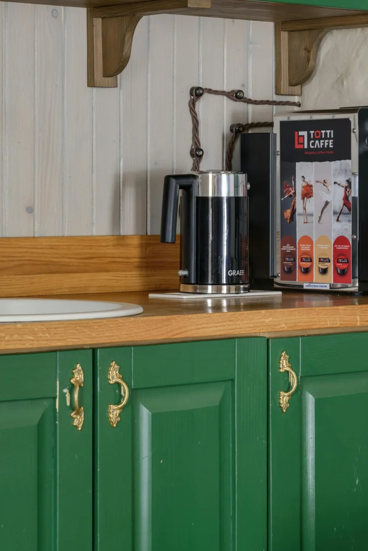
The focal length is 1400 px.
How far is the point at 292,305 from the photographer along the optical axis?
248cm

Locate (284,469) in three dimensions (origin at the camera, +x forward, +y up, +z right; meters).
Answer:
(2.35, -0.32, 0.17)

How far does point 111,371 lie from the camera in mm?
2129

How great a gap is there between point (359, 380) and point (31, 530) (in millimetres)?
693

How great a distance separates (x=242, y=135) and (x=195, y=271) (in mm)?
439

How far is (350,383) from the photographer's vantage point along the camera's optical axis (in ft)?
8.03

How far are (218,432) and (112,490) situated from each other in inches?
8.8

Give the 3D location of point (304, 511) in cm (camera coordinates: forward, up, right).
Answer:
(239, -39, 20)

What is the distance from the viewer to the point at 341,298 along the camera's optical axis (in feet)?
8.65

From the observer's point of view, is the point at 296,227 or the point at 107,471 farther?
the point at 296,227

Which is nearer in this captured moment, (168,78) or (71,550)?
(71,550)

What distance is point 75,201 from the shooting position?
9.08ft

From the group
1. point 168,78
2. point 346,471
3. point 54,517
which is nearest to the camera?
point 54,517

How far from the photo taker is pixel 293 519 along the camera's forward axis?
237 centimetres

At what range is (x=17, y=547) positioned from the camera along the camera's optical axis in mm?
2033

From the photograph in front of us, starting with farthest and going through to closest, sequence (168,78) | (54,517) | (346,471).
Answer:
(168,78)
(346,471)
(54,517)

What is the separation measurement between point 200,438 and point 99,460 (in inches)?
7.7

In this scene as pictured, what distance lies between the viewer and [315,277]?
2803 mm

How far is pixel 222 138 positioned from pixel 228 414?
2.95ft

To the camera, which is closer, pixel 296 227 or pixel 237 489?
pixel 237 489

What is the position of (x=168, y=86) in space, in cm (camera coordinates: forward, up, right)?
(292, 40, -3)

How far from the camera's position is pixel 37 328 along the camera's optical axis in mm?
2021

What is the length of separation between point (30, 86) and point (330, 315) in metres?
0.75
